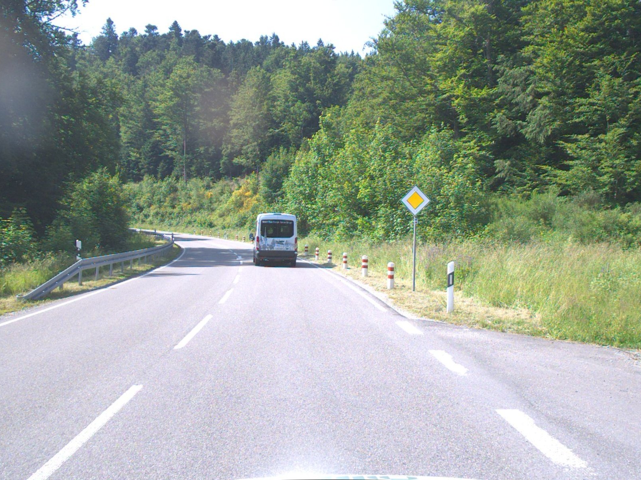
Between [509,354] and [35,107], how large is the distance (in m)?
41.5

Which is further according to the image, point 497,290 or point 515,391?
point 497,290

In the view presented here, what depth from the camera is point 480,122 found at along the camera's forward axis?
44.0 metres

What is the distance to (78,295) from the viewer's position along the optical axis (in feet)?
54.8

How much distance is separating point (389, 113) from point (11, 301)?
2196 inches

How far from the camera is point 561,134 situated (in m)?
40.5

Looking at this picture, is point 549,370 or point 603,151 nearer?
point 549,370

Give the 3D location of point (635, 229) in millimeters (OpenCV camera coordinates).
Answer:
(12248, -403, 24969)

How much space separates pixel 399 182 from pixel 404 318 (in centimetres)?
2333

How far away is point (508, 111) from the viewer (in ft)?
152

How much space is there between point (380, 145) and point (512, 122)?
8.36 m

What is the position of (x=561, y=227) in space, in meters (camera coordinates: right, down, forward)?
(10.07, -0.51, 26.83)

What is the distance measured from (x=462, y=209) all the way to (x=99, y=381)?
22.9m

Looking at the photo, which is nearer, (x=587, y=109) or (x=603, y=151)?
(x=603, y=151)

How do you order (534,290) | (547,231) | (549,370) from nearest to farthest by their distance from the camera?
(549,370) < (534,290) < (547,231)

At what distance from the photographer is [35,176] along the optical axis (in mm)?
43918

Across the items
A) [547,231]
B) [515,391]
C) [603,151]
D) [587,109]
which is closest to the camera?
[515,391]

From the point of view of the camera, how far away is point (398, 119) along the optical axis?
59639 mm

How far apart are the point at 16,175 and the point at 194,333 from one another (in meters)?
40.8

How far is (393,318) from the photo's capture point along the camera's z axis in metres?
12.0

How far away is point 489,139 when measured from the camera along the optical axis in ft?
138

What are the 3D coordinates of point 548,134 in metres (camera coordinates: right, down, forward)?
(13.86, -6.11, 39.00)

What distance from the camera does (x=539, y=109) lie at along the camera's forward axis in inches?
1489
